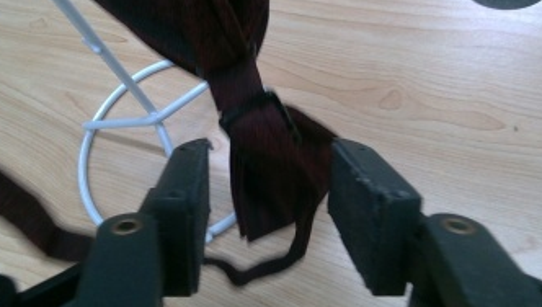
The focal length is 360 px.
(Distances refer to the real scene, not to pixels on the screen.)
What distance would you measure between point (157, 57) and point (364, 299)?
0.689 feet

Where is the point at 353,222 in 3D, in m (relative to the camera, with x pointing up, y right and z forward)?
(-0.017, 0.020, 0.088)

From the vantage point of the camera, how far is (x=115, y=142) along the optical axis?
0.236 metres

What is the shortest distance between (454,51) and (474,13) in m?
0.032

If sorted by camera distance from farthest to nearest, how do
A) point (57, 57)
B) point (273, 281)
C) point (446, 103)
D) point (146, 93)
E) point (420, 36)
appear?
point (57, 57)
point (146, 93)
point (420, 36)
point (446, 103)
point (273, 281)

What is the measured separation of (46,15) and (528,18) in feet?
1.210

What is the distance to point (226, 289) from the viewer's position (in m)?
0.187

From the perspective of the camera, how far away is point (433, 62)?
0.712ft

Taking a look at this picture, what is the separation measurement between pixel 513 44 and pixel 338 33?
9.9cm

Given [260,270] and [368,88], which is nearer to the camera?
[260,270]

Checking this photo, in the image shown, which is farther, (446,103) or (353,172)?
(446,103)

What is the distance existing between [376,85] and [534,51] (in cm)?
8.6

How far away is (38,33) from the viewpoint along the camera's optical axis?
29.9 centimetres

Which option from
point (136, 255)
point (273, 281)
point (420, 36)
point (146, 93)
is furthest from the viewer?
point (146, 93)

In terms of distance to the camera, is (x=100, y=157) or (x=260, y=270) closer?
(x=260, y=270)

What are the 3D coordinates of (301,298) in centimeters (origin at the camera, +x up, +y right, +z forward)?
(-7.2, 1.5, 18.0)

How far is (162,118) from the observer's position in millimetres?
203

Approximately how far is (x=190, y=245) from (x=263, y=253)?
4.81 inches

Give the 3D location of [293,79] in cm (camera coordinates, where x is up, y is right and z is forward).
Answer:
(4.8, 1.4, 23.0)

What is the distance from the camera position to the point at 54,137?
24.8 centimetres

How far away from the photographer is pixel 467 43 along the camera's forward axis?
21.9cm

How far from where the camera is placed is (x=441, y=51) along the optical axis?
0.719 ft

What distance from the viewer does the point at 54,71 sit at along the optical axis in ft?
0.904
